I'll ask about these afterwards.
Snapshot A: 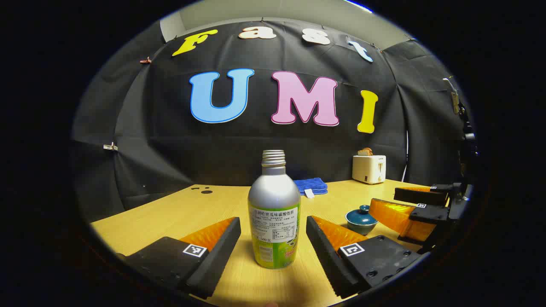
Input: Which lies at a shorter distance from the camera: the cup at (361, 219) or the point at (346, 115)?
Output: the cup at (361, 219)
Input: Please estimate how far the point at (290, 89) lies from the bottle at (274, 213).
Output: 59.1cm
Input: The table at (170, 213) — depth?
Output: 27.2cm
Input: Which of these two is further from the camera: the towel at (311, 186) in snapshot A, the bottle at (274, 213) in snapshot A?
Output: the towel
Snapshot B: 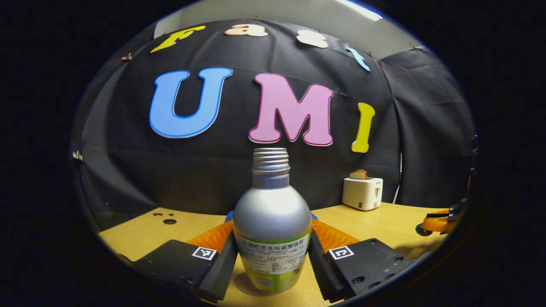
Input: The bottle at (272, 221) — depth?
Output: 7.7cm
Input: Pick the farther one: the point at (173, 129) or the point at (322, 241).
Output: the point at (173, 129)
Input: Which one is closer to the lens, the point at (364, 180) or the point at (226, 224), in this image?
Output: the point at (226, 224)
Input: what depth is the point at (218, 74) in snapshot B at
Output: 42.6cm
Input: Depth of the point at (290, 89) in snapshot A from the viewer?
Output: 55.1cm
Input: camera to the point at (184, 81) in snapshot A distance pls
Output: 49.5cm
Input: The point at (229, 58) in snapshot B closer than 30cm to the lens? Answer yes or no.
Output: no
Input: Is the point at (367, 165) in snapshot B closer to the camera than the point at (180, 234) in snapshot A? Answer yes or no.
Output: no
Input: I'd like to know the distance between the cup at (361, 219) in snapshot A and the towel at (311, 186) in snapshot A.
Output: 35.6cm
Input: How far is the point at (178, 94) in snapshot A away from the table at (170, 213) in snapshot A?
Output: 61.1cm
